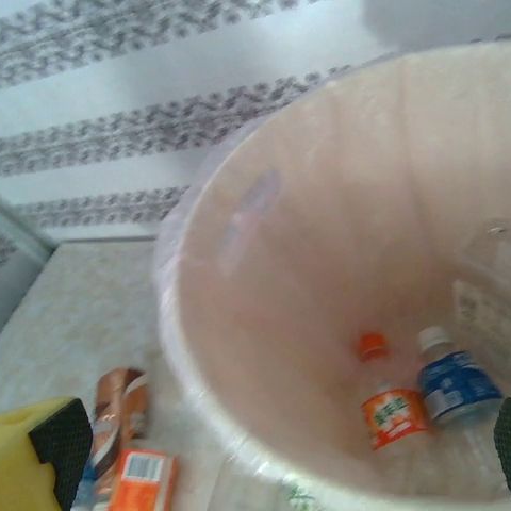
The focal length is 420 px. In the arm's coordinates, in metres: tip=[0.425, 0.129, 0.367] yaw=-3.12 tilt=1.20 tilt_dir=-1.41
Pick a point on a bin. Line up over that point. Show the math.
Bin: pixel (314, 234)
Where the gripper would land: (357, 483)
Gap right in the image ≈ -0.033 m
Gap up in the image ≈ 0.207 m
Image right, in the arm's axes = (cos(yaw), sin(yaw)) = (cos(-3.12), sin(-3.12)) = (-1.000, -0.022)
Image up, in the arm's axes = (-sin(yaw), cos(yaw)) = (0.022, -1.000)
Move = gap right × image right + gap up × image up = -0.033 × (-1.000, -0.022) + 0.207 × (0.022, -1.000) = (0.038, -0.206) m
Goal = tip + move = (0.425, 0.129) + (0.038, -0.206) = (0.463, -0.077) m
Distance to move = √(0.038² + (-0.206)²) = 0.209 m
Lined up already (within 0.02 m)? 0.209 ≥ 0.02, so no
